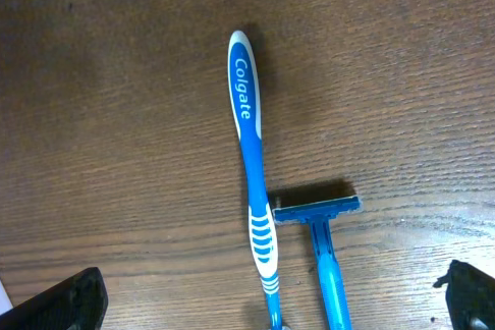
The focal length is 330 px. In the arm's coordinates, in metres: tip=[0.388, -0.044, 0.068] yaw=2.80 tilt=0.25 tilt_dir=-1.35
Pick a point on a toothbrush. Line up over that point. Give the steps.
Toothbrush: pixel (249, 135)
Spot straight below the gripper: (282, 208)
Gap right in the picture ≈ -0.016 m
Gap up in the picture ≈ 0.035 m
Picture right, in the arm's axes = (cos(yaw), sin(yaw)) = (cos(2.80), sin(2.80)) = (-0.942, 0.335)
Picture up, in the arm's axes = (-sin(yaw), cos(yaw)) = (-0.335, -0.942)
Move = gap right × picture right + gap up × picture up = -0.016 × (-0.942, 0.335) + 0.035 × (-0.335, -0.942) = (0.003, -0.038) m
New position = tip + move = (0.388, -0.044) + (0.003, -0.038) = (0.391, -0.082) m
Length of the move = √(0.003² + (-0.038)²) = 0.038 m
Lined up before the move (within 0.02 m)? 0.038 ≥ 0.02, so no
